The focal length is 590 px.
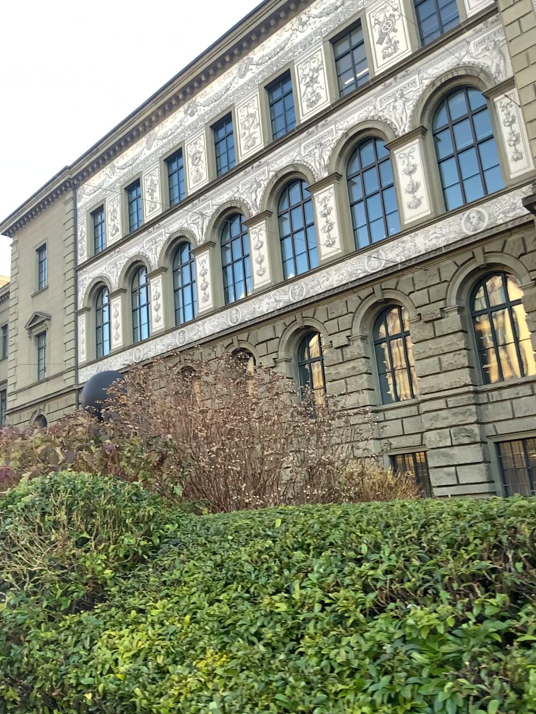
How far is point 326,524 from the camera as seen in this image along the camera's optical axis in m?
3.87

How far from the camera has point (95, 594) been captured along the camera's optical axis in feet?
13.1

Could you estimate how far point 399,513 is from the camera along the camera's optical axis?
12.3 ft

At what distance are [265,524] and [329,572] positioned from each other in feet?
3.41

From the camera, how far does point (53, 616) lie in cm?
386

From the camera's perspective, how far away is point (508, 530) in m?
3.04

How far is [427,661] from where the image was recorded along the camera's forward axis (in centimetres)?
228

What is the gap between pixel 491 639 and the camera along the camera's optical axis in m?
2.28

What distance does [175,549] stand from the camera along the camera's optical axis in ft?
13.9

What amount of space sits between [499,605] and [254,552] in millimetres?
1683

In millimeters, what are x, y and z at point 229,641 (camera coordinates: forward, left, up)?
(2969, 189, -1462)

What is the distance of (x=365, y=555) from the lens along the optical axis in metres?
3.23

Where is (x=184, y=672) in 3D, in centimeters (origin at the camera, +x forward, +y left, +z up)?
(288, 40, -157)

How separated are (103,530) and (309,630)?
232cm

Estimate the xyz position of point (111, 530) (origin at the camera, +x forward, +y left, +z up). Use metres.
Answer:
(4.59, 1.20, -1.40)
